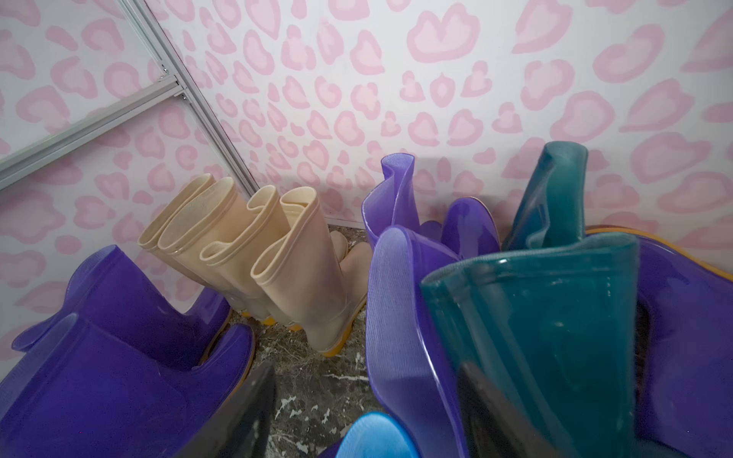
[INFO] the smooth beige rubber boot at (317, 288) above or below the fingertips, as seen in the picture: above
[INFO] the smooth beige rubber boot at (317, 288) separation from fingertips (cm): 29
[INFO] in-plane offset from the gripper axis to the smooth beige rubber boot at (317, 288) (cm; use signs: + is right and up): (-7, -15)
